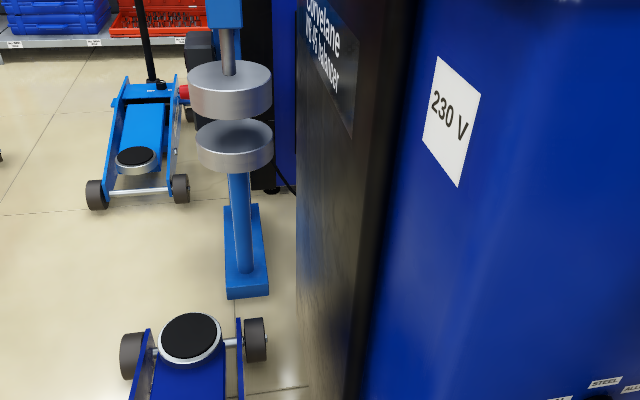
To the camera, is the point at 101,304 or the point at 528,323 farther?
the point at 101,304

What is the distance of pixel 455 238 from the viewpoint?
9.53 inches

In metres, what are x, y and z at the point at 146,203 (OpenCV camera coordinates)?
(-0.470, 0.009, 1.263)

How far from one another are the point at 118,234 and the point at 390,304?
0.97 m

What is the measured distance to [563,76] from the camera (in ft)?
0.56

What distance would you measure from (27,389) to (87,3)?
5.732 ft

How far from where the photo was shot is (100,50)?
2.22 m

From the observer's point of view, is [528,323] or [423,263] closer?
[528,323]

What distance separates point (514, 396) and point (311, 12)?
1.292 ft

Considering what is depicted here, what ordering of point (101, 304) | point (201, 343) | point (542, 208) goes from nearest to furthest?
point (542, 208), point (201, 343), point (101, 304)

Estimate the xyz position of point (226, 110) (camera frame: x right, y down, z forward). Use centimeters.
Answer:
(-14.5, -13.9, 72.3)

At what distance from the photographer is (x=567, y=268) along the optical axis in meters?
0.24

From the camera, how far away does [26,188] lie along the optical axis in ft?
4.26

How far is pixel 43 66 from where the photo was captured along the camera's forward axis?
2033 mm

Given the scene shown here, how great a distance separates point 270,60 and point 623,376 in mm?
926

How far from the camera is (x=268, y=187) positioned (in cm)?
127.5

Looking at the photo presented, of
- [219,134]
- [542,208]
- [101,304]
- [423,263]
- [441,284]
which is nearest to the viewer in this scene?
[542,208]

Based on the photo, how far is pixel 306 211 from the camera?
0.65 meters

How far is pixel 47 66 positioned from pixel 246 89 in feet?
5.76

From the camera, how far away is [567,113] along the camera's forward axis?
182 millimetres

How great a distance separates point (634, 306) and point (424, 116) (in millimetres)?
166

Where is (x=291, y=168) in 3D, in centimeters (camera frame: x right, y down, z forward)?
(-7.7, -8.5, 125.5)

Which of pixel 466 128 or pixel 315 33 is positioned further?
pixel 315 33
